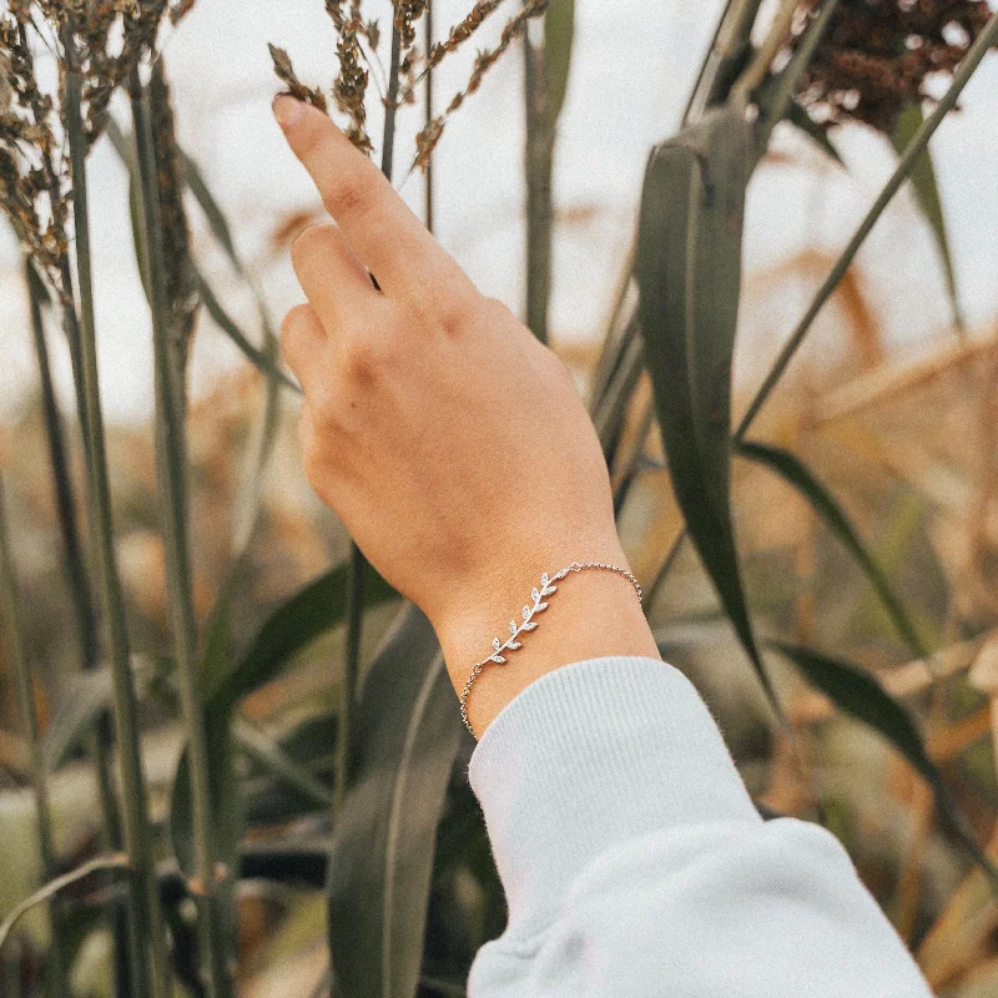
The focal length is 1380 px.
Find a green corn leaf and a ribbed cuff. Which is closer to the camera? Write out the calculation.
Green corn leaf: pixel (700, 329), depth ~ 49.2 cm
Ribbed cuff: pixel (595, 772), depth ~ 40.8 cm
Comparison: 40.8 < 49.2
Closer to the camera: ribbed cuff
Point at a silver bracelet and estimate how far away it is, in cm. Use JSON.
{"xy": [532, 623], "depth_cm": 42.5}
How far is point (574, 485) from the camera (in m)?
0.436
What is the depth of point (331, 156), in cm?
43.9
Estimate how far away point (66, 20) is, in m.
0.430
